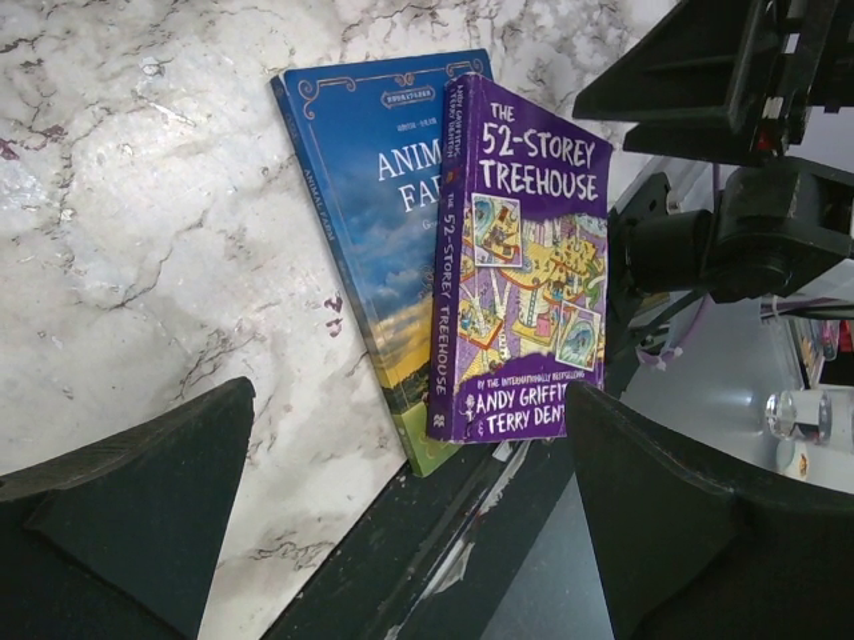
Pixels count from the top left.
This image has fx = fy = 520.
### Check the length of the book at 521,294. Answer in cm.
Along its longest axis, the book at 521,294 measures 19.6 cm.

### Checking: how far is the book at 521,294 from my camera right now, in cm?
Measured from the camera, the book at 521,294 is 30.0 cm away.

